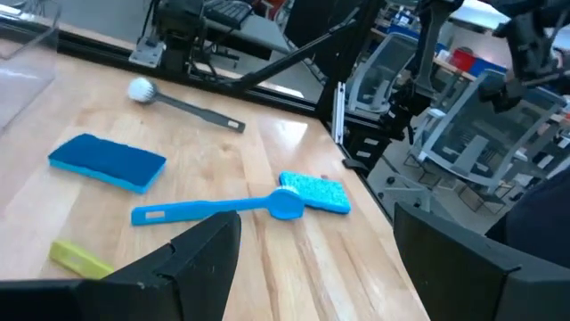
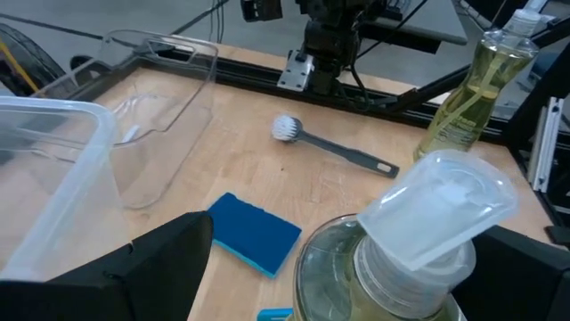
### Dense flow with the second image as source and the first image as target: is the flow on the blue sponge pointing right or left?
left

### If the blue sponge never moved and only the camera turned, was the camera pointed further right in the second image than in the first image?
no

